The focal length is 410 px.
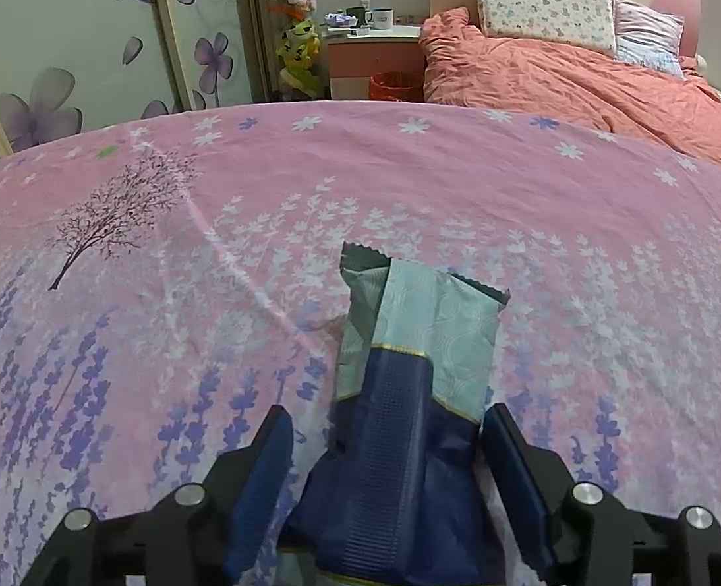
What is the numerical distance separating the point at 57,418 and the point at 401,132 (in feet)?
0.836

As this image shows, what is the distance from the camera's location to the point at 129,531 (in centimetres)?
6.2

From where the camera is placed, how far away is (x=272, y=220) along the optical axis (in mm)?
198

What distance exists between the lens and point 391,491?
0.253ft

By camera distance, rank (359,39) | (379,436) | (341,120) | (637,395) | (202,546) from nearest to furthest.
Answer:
(202,546)
(379,436)
(637,395)
(341,120)
(359,39)

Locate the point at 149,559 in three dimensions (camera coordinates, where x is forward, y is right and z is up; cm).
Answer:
(5.1, -3.7, -4.4)

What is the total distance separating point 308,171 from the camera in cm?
22.9

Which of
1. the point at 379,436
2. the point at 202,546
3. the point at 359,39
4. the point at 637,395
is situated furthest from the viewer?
the point at 359,39

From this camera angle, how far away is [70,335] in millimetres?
157

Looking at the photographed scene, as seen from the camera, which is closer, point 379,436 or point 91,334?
point 379,436

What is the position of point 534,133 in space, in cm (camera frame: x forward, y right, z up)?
(25.7, 12.2, 11.7)

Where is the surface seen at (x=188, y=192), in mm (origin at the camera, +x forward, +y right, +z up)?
(225, -104, 62)

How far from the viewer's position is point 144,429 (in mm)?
126

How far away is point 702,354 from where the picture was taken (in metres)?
0.129

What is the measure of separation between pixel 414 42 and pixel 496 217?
5.494ft

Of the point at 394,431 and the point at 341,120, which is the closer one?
the point at 394,431

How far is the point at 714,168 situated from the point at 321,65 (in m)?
1.905

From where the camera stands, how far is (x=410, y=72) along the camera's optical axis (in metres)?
1.597

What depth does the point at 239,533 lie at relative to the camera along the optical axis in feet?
0.216

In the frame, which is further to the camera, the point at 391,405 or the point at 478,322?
the point at 478,322

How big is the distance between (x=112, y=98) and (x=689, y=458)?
1.346 meters

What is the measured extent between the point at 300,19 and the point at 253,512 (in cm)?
207.8

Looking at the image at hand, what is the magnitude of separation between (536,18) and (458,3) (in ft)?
1.245
